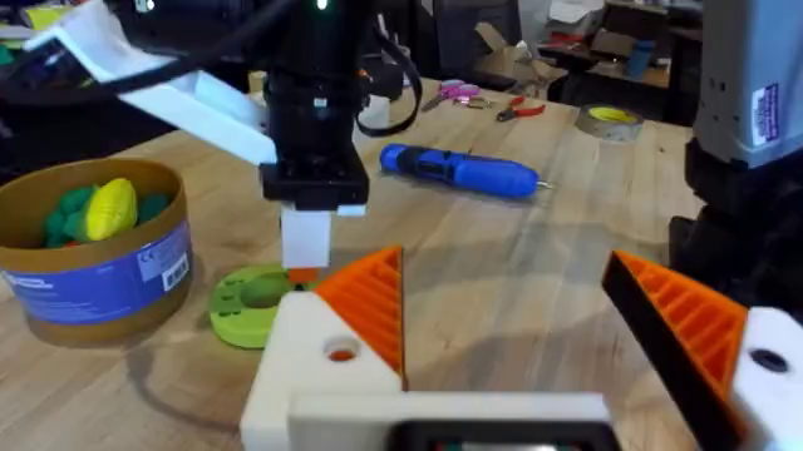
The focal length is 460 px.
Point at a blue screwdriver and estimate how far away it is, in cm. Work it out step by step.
Position in the image: (458, 172)
Edge pixels: (380, 158), (538, 184)
Size in the image = sqrt((538 - 380)^2 + (184 - 158)^2) = 160 px
Real size ≈ 20.4 cm
Depth = focal length * real size / size in the image = 460 * 20.4 / 160 = 58.6 cm
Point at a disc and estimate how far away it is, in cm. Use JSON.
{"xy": [245, 307], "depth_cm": 36.7}
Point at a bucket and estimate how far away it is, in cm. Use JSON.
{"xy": [93, 271], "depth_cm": 30.8}
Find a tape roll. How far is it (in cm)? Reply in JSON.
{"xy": [612, 122], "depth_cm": 76.4}
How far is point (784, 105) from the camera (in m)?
0.33
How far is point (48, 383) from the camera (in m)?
0.32
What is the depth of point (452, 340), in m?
0.38
